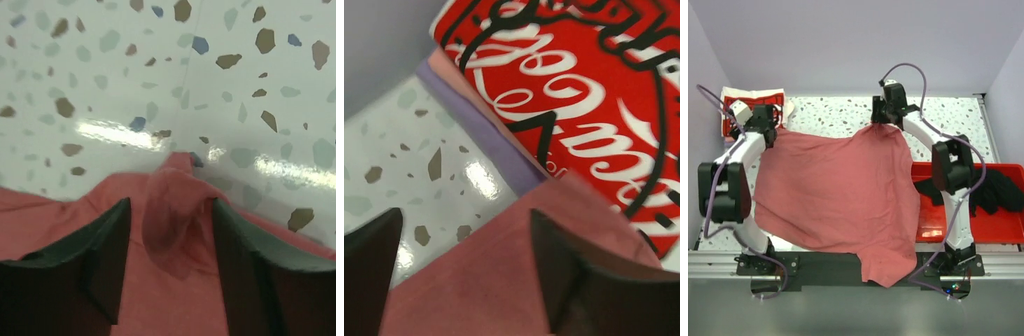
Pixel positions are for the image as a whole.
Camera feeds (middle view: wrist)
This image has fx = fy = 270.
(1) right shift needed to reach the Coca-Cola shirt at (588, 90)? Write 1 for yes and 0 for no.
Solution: 1
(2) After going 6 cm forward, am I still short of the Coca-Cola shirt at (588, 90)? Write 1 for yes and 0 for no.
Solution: 1
